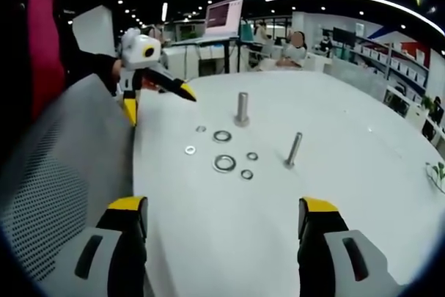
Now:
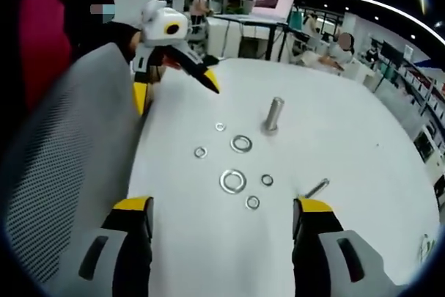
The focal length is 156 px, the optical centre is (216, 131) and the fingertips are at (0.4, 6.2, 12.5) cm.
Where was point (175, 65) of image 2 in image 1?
[152, 86]
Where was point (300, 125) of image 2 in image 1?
[267, 112]
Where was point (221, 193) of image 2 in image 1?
[216, 174]
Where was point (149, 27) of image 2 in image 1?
[129, 52]
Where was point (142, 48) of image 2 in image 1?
[125, 72]
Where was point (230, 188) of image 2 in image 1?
[223, 168]
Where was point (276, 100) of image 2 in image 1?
[241, 94]
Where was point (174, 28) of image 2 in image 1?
[150, 51]
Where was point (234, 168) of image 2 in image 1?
[222, 154]
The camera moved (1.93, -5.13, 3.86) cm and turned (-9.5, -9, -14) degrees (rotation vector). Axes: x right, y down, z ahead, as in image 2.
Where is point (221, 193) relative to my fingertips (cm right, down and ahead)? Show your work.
In image 1: (216, 174)
Lens distortion: small
Corrected for the turn = (216, 174) rotated by (9.5, 9, 14) degrees = (233, 149)
Parallax in y = 149 - 193 = -44 px
Pixels from centre = 149 - 131 = 18 px
Depth = (focal length * move down - pixels from centre * move ahead) / parallax = (156 * (-5.13) - 18 * 3.86) / (-44) = (-800.28 - 69.48) / (-44) = -869.76 / (-44) = 19.8 cm
Right of the camera: about 0.7 cm
Down from the camera: about 8.4 cm
From the fingertips = (right, down, depth) - fingertips = (0.7, 8.4, 19.8) - (0.4, 6.2, 12.5) = (0.3, 2.2, 7.3) cm
Between the fingers? no
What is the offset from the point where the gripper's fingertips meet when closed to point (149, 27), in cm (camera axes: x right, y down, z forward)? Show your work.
In image 1: (129, 52)
Lens distortion: large, but it has little effect on this depth
Corrected for the turn = (129, 52) rotated by (9.5, 9, 14) degrees = (176, 6)
Parallax in x = 176 - 149 = 27 px
Pixels from centre = 176 - 216 = -40 px
Depth = (focal length * move right - pixels from centre * move ahead) / parallax = (156 * 1.93 - (-40) * 3.86) / 27 = (301.08 - (-154.4)) / 27 = 455.48 / 27 = 16.9 cm
Right of the camera: about -9.5 cm
Down from the camera: about -14.7 cm
From the fingertips = (right, down, depth) - fingertips = (-9.5, -14.7, 16.9) - (0.4, 6.2, 12.5) = (-9.9, -20.9, 4.4) cm
Between the fingers? no
